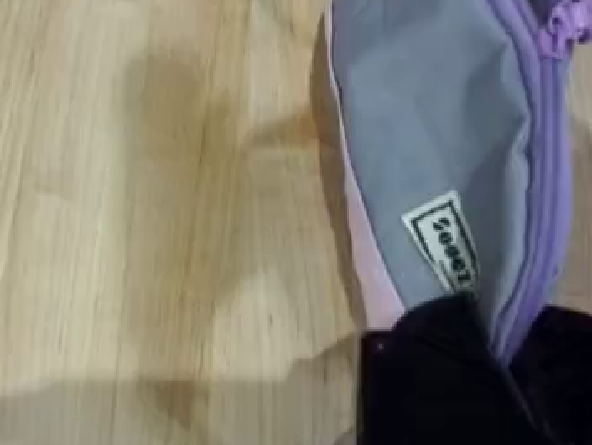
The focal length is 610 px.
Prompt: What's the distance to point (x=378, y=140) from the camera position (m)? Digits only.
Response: 0.221

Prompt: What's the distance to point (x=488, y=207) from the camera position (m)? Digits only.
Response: 0.193

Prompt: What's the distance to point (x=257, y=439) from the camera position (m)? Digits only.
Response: 0.233

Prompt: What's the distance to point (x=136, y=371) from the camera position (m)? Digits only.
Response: 0.238

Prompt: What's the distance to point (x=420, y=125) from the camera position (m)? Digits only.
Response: 0.213

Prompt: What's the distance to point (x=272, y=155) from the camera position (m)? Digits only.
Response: 0.277

